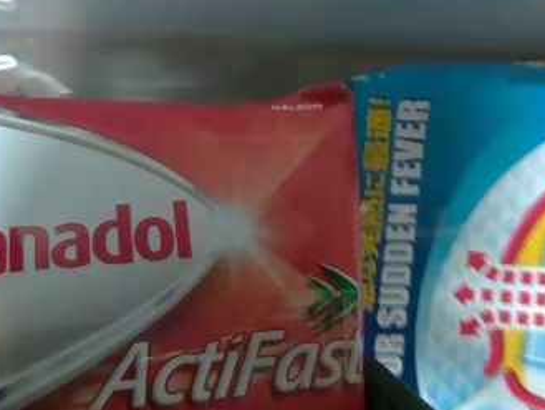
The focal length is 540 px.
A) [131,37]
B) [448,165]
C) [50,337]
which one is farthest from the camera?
[131,37]

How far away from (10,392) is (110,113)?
41 mm

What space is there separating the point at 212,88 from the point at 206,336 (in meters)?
0.08

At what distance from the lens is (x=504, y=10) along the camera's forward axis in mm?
142

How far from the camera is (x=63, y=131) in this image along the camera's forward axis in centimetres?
7.2

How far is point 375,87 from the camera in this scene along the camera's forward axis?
11.2 cm

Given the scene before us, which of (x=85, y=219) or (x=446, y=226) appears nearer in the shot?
(x=85, y=219)

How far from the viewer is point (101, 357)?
7.1cm

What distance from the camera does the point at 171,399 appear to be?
2.87 inches

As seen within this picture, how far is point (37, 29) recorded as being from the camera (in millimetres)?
135

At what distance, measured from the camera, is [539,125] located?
0.12 meters

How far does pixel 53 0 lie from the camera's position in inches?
5.28

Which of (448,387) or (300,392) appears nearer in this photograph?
(300,392)

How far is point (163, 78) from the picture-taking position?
138mm

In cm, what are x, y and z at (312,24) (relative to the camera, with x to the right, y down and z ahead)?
(1.0, -4.6, 13.9)

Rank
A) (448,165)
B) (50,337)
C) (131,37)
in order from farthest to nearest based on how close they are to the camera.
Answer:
(131,37), (448,165), (50,337)

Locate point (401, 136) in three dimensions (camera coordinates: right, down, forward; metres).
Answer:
(0.025, -0.014, 0.112)

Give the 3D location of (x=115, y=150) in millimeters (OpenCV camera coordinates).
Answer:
(-22, -8, 74)

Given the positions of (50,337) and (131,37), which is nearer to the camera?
(50,337)

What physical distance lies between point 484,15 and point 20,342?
0.429ft

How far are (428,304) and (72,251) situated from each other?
7.5cm
